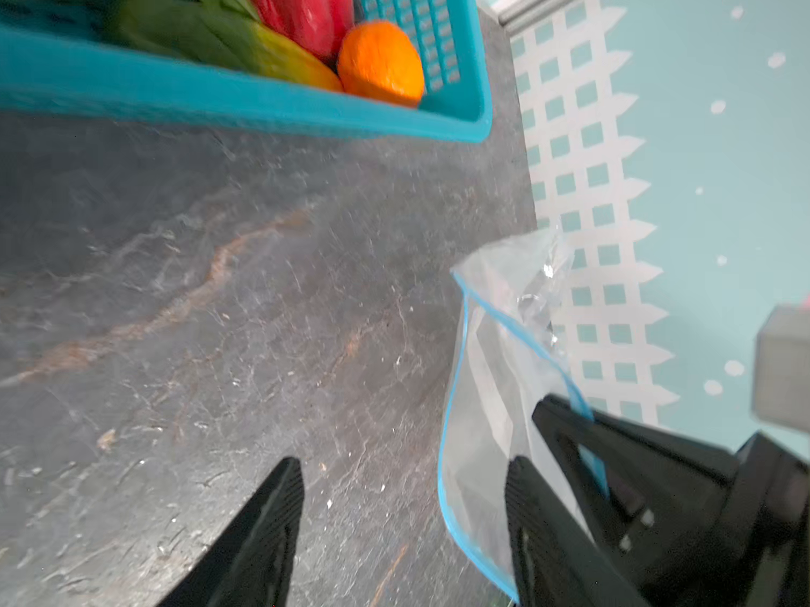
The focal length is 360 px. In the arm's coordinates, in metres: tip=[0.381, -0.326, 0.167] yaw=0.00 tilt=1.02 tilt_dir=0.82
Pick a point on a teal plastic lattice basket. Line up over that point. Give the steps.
Teal plastic lattice basket: pixel (3, 53)
Where the gripper would land: (185, 417)
Gap right in the image ≈ -0.083 m
Gap up in the image ≈ 0.094 m
Image right, in the arm's axes = (cos(yaw), sin(yaw)) = (cos(0.00), sin(0.00)) = (1.000, 0.000)
Image up, in the arm's axes = (-sin(yaw), cos(yaw)) = (0.000, 1.000)
Move = gap right * image right + gap up * image up = -0.083 * (1.000, 0.000) + 0.094 * (0.000, 1.000) = (-0.083, 0.094) m
New position = tip + move = (0.381, -0.326) + (-0.083, 0.094) = (0.298, -0.232) m
Length of the move = sqrt((-0.083)^2 + 0.094^2) = 0.125 m
Lined up already (within 0.02 m)? 0.125 >= 0.02, so no
